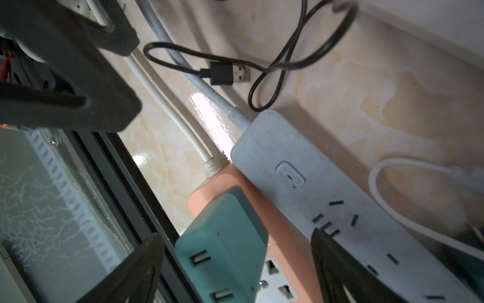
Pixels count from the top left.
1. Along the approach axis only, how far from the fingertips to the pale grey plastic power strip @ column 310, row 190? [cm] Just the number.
2.1
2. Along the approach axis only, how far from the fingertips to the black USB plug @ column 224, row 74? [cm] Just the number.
6.5
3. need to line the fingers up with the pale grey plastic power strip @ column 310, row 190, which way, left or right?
right
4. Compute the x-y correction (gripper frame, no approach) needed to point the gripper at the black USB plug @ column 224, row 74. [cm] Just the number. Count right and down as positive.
-1.0, -7.7
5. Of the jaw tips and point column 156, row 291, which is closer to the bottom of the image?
Point column 156, row 291
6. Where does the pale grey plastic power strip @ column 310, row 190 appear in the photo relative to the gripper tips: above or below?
Above
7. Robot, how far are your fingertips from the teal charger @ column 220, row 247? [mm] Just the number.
22
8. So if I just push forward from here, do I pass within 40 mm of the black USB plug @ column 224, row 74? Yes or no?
No
